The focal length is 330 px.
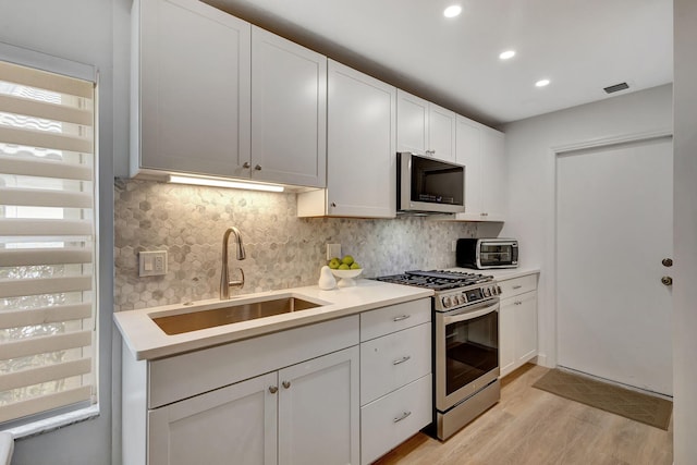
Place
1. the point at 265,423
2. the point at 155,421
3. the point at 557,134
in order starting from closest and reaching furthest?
the point at 155,421
the point at 265,423
the point at 557,134

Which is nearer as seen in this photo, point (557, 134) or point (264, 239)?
point (264, 239)

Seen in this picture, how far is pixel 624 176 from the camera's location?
2754 mm

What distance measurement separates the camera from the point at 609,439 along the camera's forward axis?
6.75ft

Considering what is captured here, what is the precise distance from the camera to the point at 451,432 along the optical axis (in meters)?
2.07

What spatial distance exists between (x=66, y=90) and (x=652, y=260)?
391 cm

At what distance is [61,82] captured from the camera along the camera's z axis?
4.71 ft

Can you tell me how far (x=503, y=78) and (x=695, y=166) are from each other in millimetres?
1334

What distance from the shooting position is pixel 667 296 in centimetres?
256

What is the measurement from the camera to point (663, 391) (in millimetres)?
2572

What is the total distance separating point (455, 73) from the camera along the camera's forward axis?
7.73 ft

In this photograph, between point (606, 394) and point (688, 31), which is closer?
point (688, 31)

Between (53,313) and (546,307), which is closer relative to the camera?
(53,313)

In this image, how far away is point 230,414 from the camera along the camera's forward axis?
1.24 meters

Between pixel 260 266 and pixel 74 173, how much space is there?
962mm

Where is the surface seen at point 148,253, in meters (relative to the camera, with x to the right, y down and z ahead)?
(-0.95, 0.10, 1.57)

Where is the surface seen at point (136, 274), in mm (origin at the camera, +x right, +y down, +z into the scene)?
(-994, 199, 1551)

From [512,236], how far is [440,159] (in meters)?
1.39

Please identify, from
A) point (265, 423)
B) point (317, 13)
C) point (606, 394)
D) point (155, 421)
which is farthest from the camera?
point (606, 394)

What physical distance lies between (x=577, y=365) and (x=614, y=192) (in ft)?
5.16

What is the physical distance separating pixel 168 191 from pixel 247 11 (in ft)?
3.28

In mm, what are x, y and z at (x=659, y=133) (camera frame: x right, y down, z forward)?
(2404, -766, 2555)

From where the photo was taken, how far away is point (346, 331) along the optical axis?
5.26 feet
